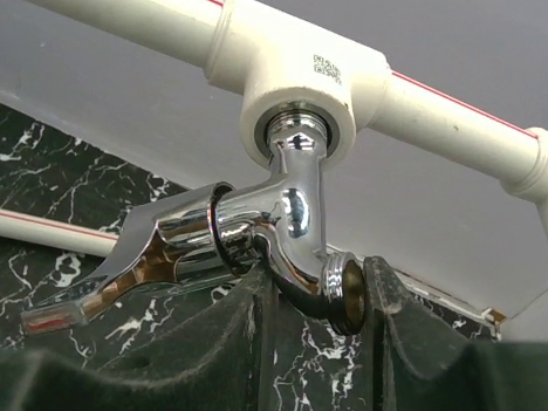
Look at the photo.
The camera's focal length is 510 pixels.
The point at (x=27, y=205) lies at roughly 57.1cm from the camera.
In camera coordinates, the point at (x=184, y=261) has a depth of 13.9cm.
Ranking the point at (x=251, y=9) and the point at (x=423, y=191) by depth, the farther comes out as the point at (x=423, y=191).
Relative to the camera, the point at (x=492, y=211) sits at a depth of 63.5cm.
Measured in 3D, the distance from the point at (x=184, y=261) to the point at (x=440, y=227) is 58.7cm.
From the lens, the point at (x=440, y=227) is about 67.0cm away.
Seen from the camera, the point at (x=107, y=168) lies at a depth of 64.9cm.
